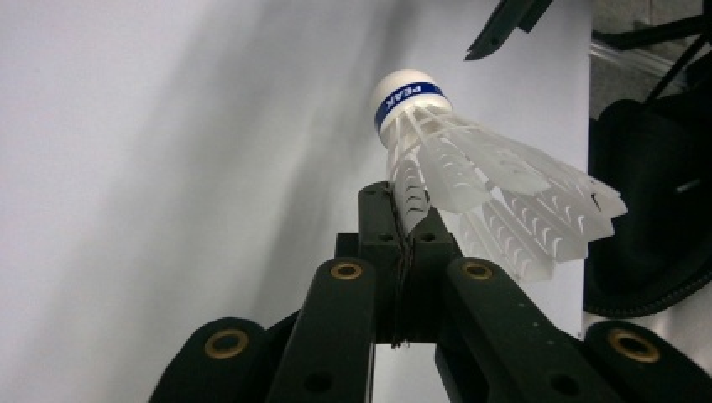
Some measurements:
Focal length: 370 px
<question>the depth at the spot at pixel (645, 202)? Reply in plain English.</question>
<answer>Along the camera's viewing axis, the spot at pixel (645, 202) is 239 mm out.</answer>
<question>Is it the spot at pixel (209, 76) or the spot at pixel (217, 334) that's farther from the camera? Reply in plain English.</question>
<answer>Checking the spot at pixel (209, 76) against the spot at pixel (217, 334), the farther from the camera turns out to be the spot at pixel (209, 76).</answer>
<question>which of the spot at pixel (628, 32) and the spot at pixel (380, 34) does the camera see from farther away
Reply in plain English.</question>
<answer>Of the spot at pixel (628, 32) and the spot at pixel (380, 34), the one sitting further away is the spot at pixel (628, 32).</answer>
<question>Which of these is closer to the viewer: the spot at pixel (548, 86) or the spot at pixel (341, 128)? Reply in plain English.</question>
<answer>Of the spot at pixel (548, 86) and the spot at pixel (341, 128), the one in front from the camera's view is the spot at pixel (341, 128).</answer>
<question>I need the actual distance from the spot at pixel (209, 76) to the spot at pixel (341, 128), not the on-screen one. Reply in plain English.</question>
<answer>The direct distance between the spot at pixel (209, 76) and the spot at pixel (341, 128) works out to 82 mm.</answer>
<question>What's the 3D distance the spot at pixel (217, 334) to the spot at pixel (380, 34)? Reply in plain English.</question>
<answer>The real-world distance between the spot at pixel (217, 334) and the spot at pixel (380, 34) is approximately 231 mm.</answer>
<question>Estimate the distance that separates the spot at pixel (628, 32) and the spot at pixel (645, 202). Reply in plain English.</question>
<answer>The 3D distance between the spot at pixel (628, 32) and the spot at pixel (645, 202) comes to 1165 mm.</answer>
